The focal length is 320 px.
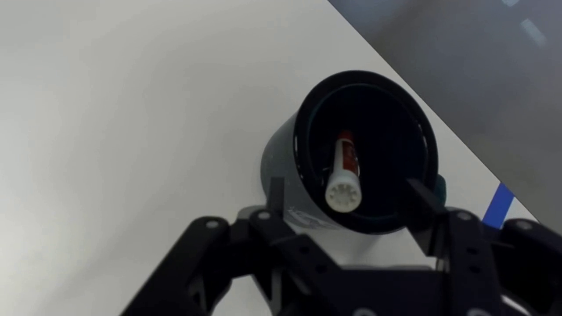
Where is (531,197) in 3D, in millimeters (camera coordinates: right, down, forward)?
(853, 131, 1104)

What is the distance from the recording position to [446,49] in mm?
929

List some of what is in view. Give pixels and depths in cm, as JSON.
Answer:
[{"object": "cup", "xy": [285, 163], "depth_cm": 19.6}, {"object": "marker", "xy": [343, 176], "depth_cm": 17.2}]

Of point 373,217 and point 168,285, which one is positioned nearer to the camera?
point 168,285

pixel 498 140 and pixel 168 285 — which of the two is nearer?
pixel 168 285

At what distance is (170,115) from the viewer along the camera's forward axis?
0.251 meters

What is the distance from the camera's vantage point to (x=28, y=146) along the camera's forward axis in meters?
0.215

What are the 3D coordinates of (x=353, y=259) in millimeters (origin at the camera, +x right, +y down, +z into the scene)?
(60, 85, 275)

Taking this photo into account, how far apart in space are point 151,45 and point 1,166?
5.20 inches

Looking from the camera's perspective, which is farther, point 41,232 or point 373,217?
point 41,232

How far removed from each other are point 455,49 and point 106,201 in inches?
38.65

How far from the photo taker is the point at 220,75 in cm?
27.2

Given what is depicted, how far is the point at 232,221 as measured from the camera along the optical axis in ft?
0.819

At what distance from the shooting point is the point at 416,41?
38.28 inches

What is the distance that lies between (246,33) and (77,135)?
0.529ft

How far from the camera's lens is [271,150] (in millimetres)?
234

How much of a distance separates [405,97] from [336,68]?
11.2cm

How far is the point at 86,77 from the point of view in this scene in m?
0.236
